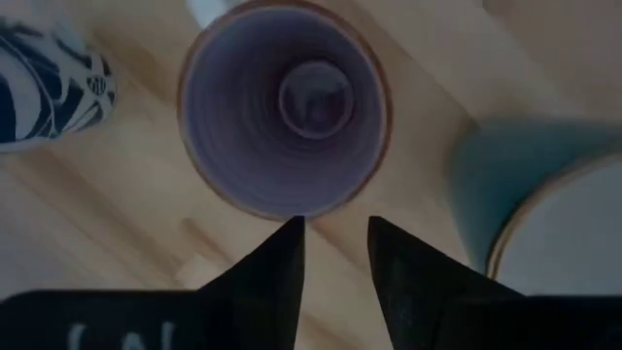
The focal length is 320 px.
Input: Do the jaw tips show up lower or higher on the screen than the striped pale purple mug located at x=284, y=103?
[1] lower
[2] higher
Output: 1
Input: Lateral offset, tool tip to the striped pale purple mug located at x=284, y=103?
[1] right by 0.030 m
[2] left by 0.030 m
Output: 2
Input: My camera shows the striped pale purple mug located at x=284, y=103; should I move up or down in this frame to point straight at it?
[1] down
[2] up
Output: 2
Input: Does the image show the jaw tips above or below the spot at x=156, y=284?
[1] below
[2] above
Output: 2
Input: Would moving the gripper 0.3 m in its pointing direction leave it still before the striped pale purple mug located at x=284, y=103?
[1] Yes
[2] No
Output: 2
